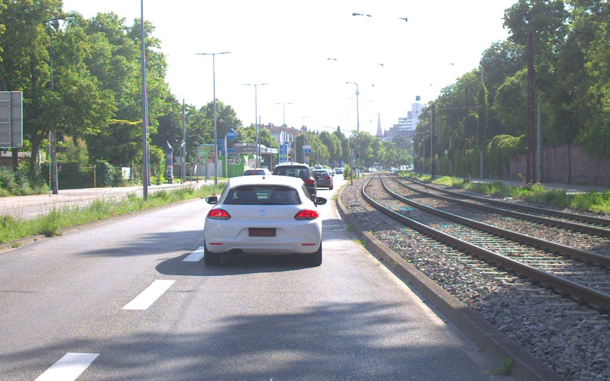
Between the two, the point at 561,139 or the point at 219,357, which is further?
the point at 561,139

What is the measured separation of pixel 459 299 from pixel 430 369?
10.3 ft

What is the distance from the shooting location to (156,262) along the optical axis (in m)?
16.8

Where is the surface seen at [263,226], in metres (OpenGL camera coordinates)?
(-0.59, -0.50, -15.97)

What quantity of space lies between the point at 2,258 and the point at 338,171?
6002 cm

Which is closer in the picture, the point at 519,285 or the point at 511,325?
the point at 511,325

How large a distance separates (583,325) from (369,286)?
4721mm

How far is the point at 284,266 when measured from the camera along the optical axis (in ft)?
53.2

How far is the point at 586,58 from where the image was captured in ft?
193

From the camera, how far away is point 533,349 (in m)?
8.15

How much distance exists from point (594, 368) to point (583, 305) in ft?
10.2

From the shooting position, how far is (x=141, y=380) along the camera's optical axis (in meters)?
7.67

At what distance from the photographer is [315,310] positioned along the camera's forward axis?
11.5 metres

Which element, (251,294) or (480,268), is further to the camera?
(480,268)

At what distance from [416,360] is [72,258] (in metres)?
9.96

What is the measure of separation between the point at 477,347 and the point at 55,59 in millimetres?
67915

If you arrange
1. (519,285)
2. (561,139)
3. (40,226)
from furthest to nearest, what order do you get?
1. (561,139)
2. (40,226)
3. (519,285)

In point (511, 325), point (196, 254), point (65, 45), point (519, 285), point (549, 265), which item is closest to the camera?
point (511, 325)

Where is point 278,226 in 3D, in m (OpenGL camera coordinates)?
(-0.37, -0.50, -15.97)

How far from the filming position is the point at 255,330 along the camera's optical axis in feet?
32.6

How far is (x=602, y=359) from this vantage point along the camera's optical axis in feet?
25.3

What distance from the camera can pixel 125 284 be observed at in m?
13.6

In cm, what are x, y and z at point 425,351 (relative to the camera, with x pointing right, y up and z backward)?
(94, -125, -879)
